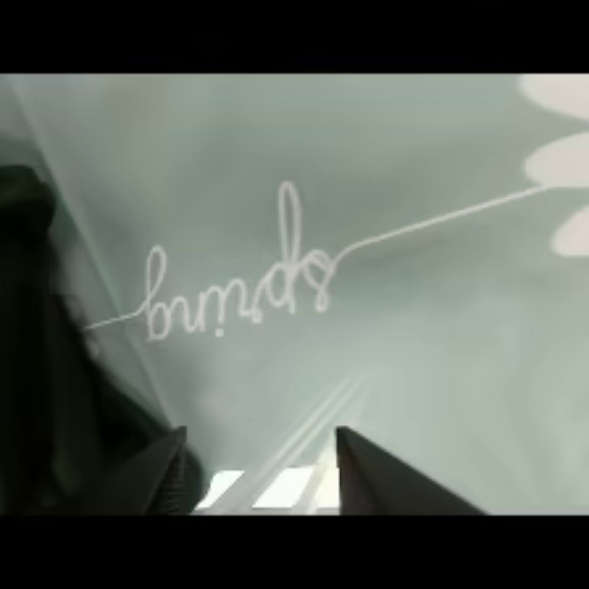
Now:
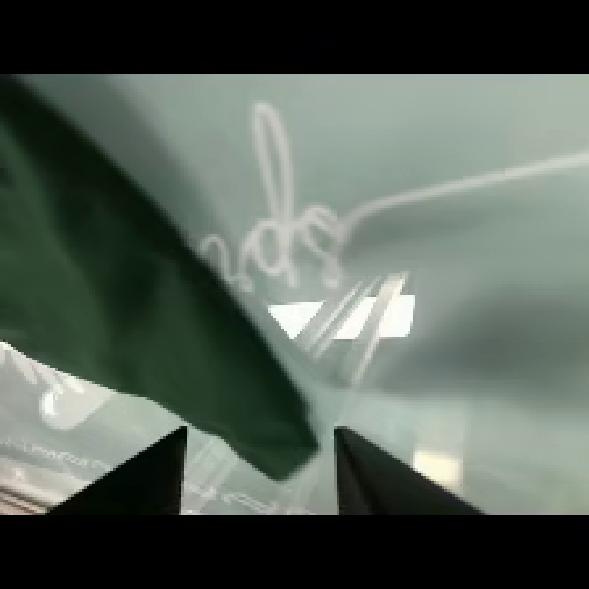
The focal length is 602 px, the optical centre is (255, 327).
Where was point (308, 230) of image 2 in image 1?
[308, 268]
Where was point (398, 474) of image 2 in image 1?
on the gripper
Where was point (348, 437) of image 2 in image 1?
on the gripper
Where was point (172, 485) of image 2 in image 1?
on the gripper
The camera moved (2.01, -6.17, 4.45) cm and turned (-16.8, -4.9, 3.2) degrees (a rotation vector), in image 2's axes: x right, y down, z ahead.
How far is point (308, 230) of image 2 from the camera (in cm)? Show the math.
Same point in image 1: (308, 268)
Lens distortion: small
With the camera's turn undone = (308, 268) rotated by (16.8, 4.9, -3.2) degrees = (358, 72)
Shift in y = 72 - 230 = -158 px
Pixels from centre = 72 - 327 = -255 px
Depth = (focal length × move down - pixels from centre × move ahead) / shift = (602 × (-6.17) - (-255) × 4.45) / (-158) = (-3714.34 - (-1134.75)) / (-158) = -2579.59 / (-158) = 16.3 cm
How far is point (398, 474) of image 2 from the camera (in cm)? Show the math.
Same point in image 1: it moves with the camera, so can't triangulate
Estimated depth ≈ 15.4 cm
